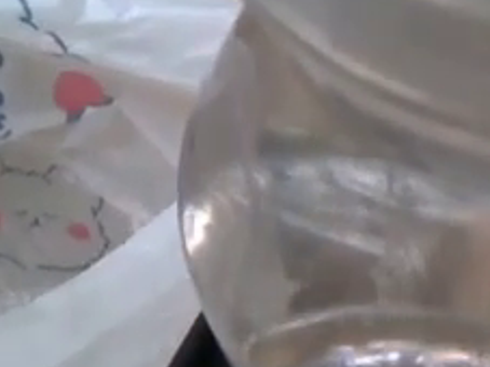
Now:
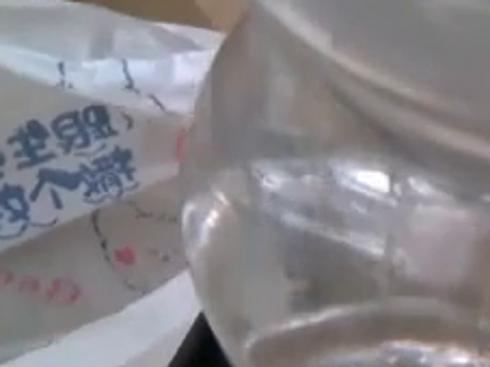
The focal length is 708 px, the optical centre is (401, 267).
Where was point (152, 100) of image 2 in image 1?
[51, 38]
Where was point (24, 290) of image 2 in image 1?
out of view
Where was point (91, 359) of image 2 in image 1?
[8, 361]
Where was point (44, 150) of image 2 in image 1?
out of view
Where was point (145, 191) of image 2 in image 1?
[17, 141]
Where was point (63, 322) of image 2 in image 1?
out of view
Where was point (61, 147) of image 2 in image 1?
out of view
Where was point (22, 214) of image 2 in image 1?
out of view
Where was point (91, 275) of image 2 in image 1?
out of view
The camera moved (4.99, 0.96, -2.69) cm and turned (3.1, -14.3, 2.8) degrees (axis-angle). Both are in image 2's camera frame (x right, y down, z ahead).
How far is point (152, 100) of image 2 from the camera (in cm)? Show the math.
Same point in image 1: (51, 38)
Lens distortion: small
With the camera's turn undone = (51, 38) rotated by (-3.1, 14.3, -2.8) degrees = (245, 109)
Disparity in x = 245 - 152 = 93 px
Pixels from centre = 245 - 401 = -156 px
Depth = (focal length × move right - pixels from centre × move ahead) / disparity = (708 × 4.99 - (-156) × (-2.69)) / 93 = (3532.92 - 419.64) / 93 = 3113.28 / 93 = 33.5 cm
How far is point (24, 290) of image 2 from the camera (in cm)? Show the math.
Same point in image 1: out of view, so can't triangulate
Depth by eye ≈ 37.4 cm
